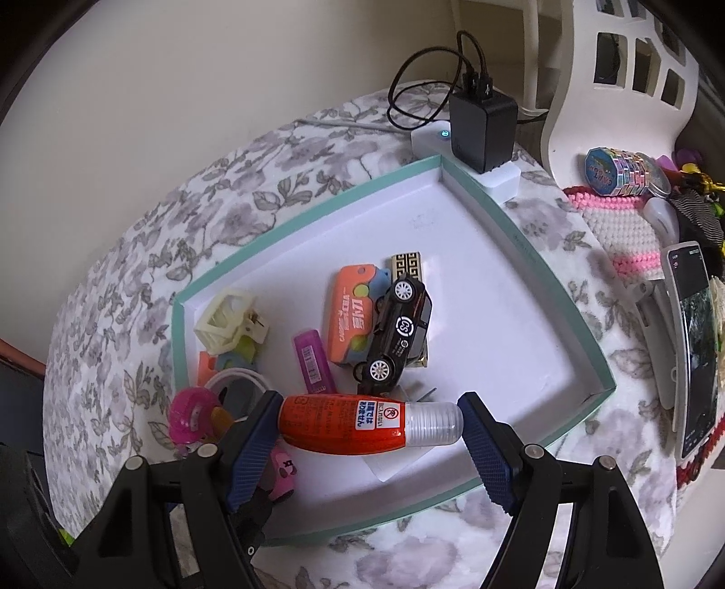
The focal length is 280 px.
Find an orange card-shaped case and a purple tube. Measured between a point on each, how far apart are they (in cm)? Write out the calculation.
Orange card-shaped case: at (354, 317), depth ≈ 18.1 cm
Purple tube: at (313, 363), depth ≈ 18.7 cm
Difference in the image plane ≈ 4.2 cm
Depth difference = 18.7 − 18.1 = 0.6 cm
Straight-line distance = √(difference in the image plane² + depth difference²) = √(4.2² + 0.6²) = 4.2 cm
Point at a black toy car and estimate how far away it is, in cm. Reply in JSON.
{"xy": [399, 330], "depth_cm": 14.3}
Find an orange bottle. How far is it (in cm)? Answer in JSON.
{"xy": [345, 426], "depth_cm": 9.9}
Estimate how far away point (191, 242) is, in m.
0.304
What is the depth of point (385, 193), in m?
0.232
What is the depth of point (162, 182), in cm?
38.4
